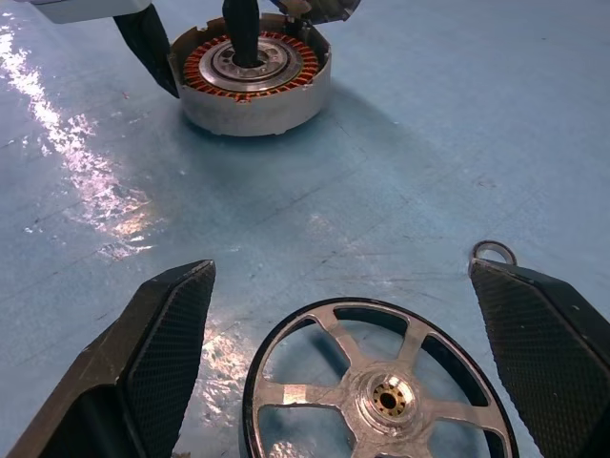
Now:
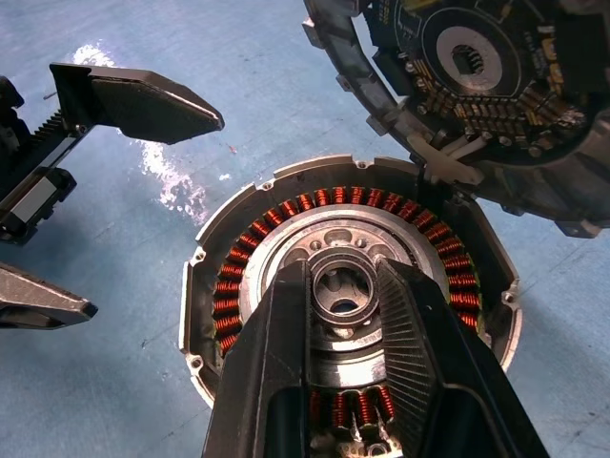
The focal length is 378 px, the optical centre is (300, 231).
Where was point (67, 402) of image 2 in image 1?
out of view
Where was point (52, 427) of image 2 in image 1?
out of view
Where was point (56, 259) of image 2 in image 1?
out of view
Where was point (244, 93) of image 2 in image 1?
hidden
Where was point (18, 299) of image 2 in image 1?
out of view
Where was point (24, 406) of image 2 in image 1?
out of view
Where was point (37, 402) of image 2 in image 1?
out of view
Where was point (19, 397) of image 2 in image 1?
out of view
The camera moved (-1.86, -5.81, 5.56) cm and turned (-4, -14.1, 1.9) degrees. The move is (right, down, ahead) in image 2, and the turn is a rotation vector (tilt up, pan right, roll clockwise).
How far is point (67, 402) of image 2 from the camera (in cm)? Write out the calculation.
Match in image 1: out of view, so can't triangulate
Estimated depth ~ 13.1 cm
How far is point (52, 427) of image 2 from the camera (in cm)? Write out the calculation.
Match in image 1: out of view, so can't triangulate
Estimated depth ~ 12.7 cm
